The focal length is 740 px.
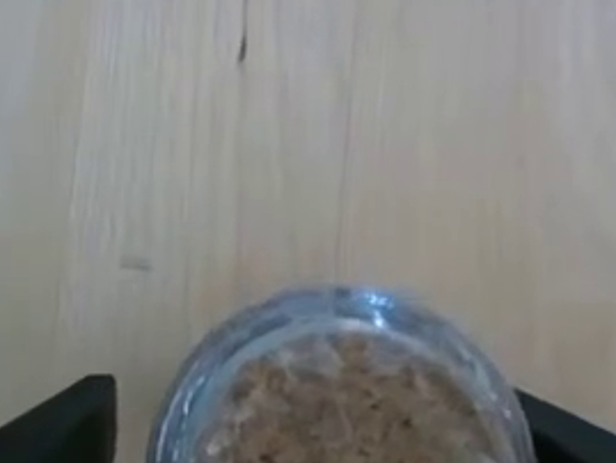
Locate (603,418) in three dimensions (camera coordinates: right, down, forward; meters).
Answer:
(0.048, 0.031, 0.126)

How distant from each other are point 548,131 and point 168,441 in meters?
0.089

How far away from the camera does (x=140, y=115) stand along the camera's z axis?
0.128 metres

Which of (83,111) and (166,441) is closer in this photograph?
(166,441)

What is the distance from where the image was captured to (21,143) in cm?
12.6

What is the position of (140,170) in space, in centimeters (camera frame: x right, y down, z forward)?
(-2.9, -1.0, 12.7)

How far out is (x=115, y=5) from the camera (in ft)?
0.429

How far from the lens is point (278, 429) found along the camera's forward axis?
0.220ft

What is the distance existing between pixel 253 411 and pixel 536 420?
0.135 feet

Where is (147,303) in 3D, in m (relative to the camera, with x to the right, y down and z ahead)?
(-0.028, 0.012, 0.124)

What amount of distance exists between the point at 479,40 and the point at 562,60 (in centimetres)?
1.4

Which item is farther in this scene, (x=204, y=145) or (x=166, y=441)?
(x=204, y=145)

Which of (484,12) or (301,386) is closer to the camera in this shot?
(301,386)

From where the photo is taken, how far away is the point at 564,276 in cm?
12.9

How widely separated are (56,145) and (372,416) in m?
0.083

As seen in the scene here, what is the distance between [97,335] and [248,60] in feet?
0.178

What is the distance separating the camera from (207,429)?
68mm

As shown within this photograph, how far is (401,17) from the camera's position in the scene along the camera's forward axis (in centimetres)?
13.3

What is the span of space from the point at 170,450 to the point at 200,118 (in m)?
0.071

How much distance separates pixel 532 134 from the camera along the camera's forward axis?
132mm

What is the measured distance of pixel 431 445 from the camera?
2.67 inches
